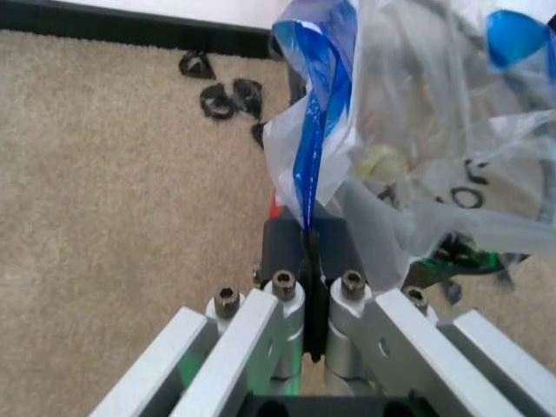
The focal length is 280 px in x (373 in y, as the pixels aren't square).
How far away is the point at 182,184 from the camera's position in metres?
0.451

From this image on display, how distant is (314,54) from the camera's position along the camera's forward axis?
0.410 feet

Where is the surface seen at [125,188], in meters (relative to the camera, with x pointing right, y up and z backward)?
(-0.231, 0.025, -0.429)

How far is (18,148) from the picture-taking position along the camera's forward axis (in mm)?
412

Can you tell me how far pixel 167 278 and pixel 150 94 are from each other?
0.838ft

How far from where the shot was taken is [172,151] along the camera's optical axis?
467mm

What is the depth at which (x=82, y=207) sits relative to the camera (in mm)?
405

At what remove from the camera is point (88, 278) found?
374mm

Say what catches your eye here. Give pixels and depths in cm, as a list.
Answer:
- blue strip [314, 130]: 12.3 cm

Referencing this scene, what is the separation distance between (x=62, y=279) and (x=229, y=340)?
40.3 centimetres

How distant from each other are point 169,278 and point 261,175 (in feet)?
0.627

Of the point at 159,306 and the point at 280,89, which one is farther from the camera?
the point at 280,89

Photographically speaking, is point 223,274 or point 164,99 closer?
point 223,274

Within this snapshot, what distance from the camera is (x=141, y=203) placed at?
1.396 ft

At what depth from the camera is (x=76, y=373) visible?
33.4 centimetres

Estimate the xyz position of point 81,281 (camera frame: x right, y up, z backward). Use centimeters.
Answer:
(-26.0, -7.0, -37.1)

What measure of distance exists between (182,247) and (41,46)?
0.370 meters

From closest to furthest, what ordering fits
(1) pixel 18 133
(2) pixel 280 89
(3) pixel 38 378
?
1. (3) pixel 38 378
2. (1) pixel 18 133
3. (2) pixel 280 89
